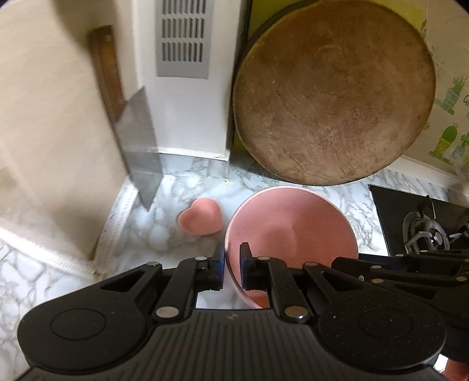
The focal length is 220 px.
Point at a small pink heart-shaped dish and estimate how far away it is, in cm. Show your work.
Position in the image: (201, 220)
Edge pixels: (177, 222), (222, 211)
Span in pixels = sqrt((222 - 177)**2 + (222 - 211)**2) = 46 px
Actual span ~ 7.6 cm
Distance = focal length * actual span / span in pixels = 220 * 7.6 / 46 = 36.3 cm
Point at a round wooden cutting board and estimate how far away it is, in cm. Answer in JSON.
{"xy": [334, 97], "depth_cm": 27.6}
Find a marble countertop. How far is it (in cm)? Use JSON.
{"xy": [164, 223], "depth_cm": 36.0}
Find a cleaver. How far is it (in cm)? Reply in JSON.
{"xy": [138, 138], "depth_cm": 29.4}
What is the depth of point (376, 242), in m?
0.373
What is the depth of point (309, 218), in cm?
19.2
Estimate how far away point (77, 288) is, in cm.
26.3
